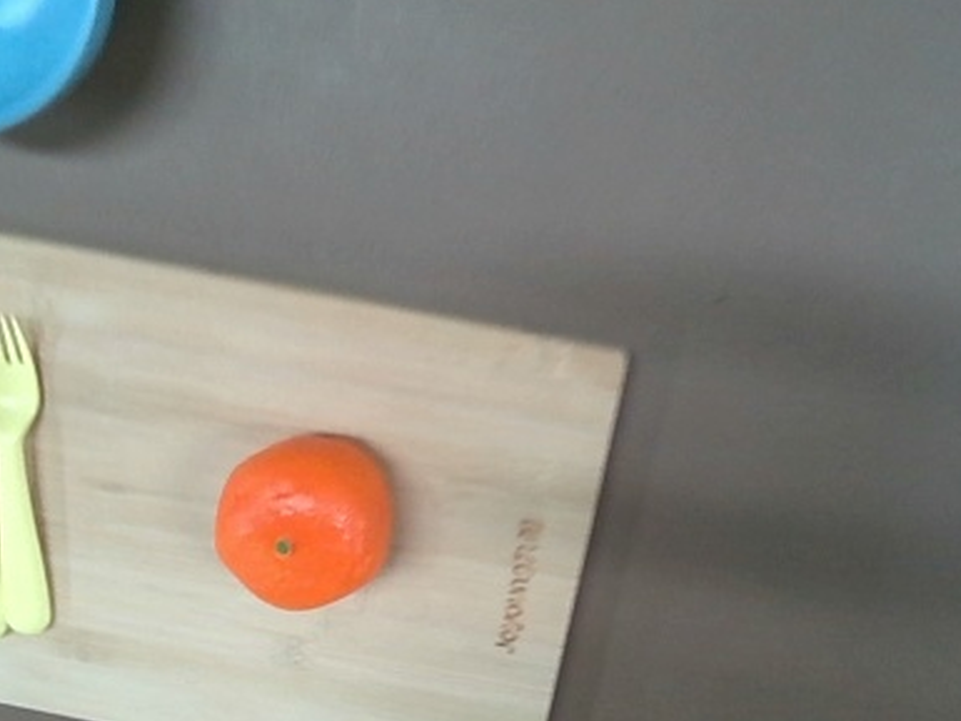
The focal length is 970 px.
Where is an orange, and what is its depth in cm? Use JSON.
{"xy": [308, 505], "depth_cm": 39.4}
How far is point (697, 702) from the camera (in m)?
0.484
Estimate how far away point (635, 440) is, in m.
0.446
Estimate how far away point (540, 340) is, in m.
0.422
